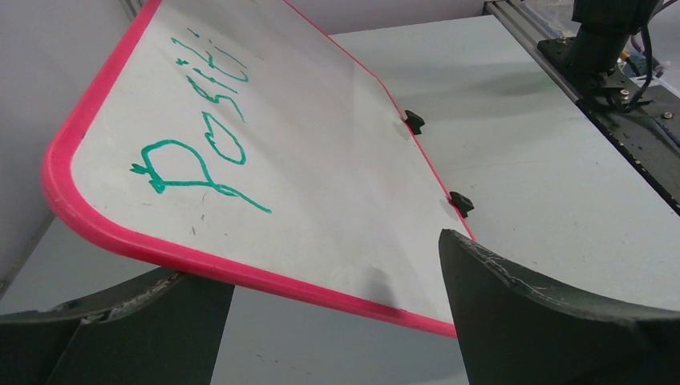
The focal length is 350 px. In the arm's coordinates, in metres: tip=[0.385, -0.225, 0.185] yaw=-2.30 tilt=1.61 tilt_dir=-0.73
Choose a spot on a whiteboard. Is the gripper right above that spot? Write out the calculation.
Whiteboard: pixel (236, 168)
Spot straight below the gripper: (346, 267)
Error right in the image ~ -0.046 m
Error up in the image ~ 0.031 m
Image right, in the arm's axes = (cos(yaw), sin(yaw)) = (cos(-2.30), sin(-2.30)) = (-0.666, -0.746)
Image up, in the arm's axes = (-sin(yaw), cos(yaw)) = (0.746, -0.666)
Move = error right * image right + error up * image up = -0.046 * (-0.666, -0.746) + 0.031 * (0.746, -0.666) = (0.054, 0.014) m
Goal = tip + move = (0.385, -0.225) + (0.054, 0.014) = (0.439, -0.211) m
Length of the move = sqrt(0.054**2 + 0.014**2) = 0.056 m
Lined up (within 0.02 m)? 0.056 >= 0.02, so no
